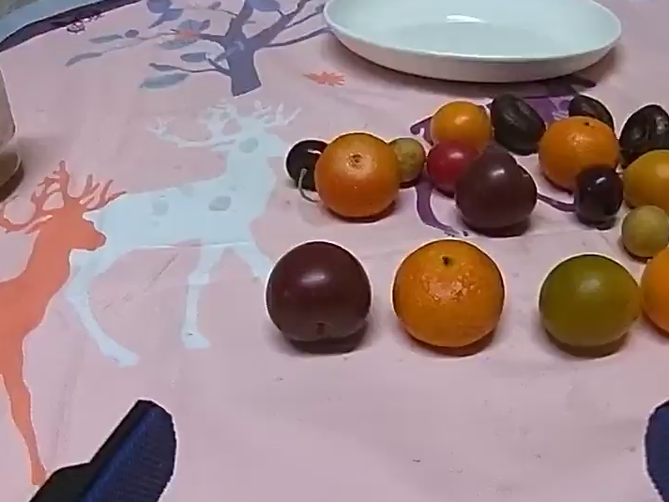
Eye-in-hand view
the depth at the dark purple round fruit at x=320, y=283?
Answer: 21.5 centimeters.
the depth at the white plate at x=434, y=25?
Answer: 51.5 centimeters.
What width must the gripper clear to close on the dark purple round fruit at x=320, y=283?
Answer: 4.0 centimeters.
